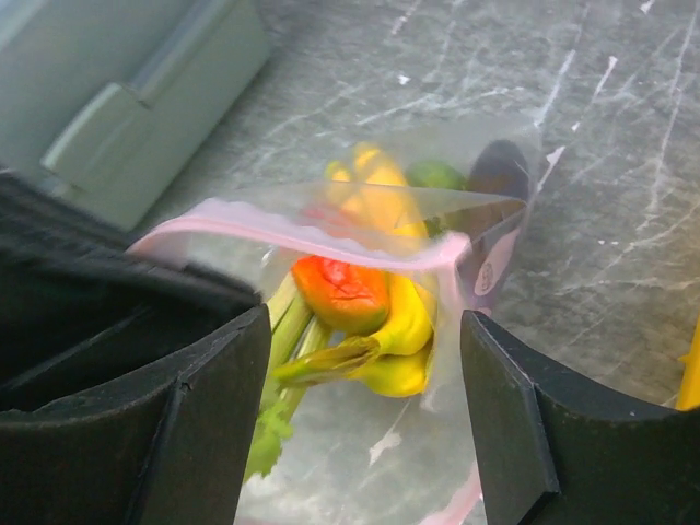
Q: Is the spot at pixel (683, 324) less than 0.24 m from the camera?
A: no
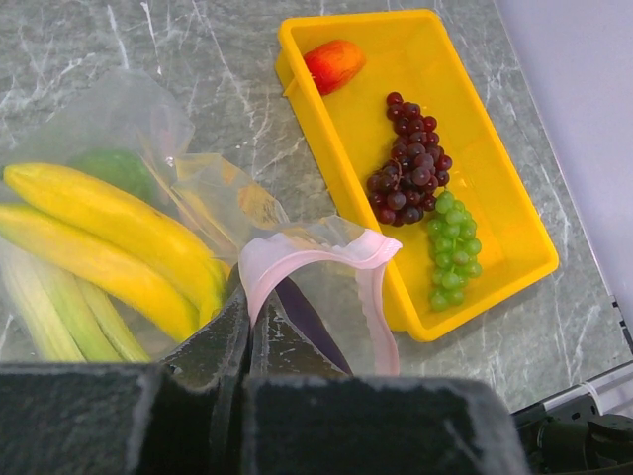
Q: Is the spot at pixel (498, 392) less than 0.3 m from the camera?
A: no
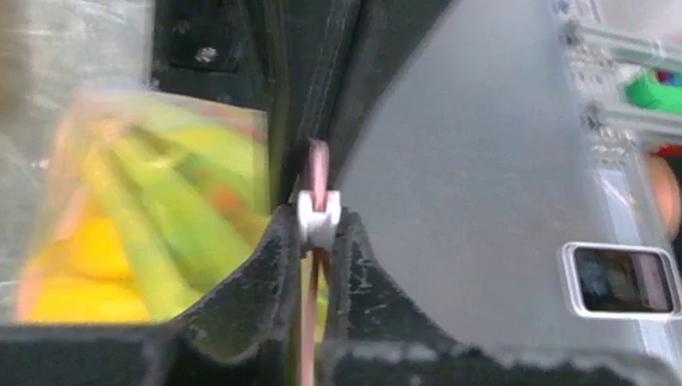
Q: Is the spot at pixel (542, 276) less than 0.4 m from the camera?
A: no
